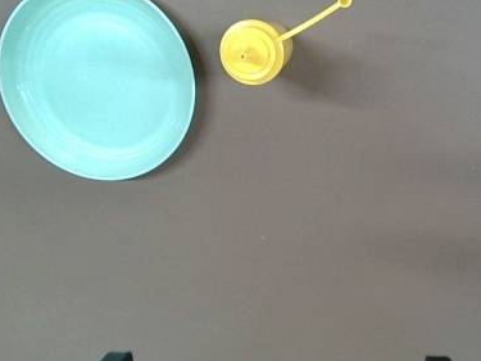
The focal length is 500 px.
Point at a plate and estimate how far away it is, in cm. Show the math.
Position in the image: (95, 71)
Opposite edges: (21, 3), (171, 154)
Size in pixels = √((171 - 21)² + (154 - 3)²) = 213 px
True size ≈ 19.9 cm
Depth = focal length · true size / size in pixels = 500 · 19.9 / 213 = 46.7 cm
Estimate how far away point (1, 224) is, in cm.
56.9
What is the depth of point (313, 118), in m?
0.521
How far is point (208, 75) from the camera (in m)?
0.511
